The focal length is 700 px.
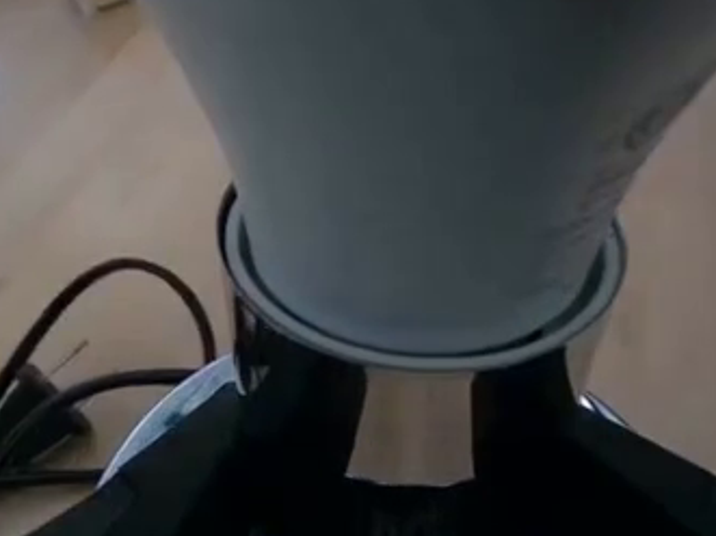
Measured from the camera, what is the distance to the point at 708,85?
0.268m

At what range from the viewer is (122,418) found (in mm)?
211

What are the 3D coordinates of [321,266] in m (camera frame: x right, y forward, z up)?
(-0.004, 0.066, 0.000)

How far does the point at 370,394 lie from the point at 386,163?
26mm

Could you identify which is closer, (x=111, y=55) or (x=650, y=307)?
(x=650, y=307)

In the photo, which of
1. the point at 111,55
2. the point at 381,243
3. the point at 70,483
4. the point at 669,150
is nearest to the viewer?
the point at 381,243

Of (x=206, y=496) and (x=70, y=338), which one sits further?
(x=70, y=338)

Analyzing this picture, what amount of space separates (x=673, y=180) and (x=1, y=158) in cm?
27.8

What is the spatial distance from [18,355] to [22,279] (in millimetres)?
40

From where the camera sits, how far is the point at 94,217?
272 millimetres

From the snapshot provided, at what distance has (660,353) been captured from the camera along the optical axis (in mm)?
193

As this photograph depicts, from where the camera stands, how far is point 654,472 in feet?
0.247

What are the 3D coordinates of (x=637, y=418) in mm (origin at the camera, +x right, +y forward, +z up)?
(71, 182, -39)

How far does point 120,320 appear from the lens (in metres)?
0.233

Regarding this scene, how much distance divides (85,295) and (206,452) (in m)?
0.184

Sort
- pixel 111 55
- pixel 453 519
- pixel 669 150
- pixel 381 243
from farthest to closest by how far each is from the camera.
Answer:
1. pixel 111 55
2. pixel 669 150
3. pixel 453 519
4. pixel 381 243

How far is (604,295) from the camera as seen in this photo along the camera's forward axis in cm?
7.6

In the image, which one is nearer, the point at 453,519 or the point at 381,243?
the point at 381,243

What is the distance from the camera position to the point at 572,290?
7.3 cm

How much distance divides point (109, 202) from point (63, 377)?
0.084 m

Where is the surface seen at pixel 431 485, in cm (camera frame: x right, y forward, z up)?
(0.8, 7.8, -2.4)

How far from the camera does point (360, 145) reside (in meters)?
0.054

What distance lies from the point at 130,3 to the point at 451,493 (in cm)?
39.3
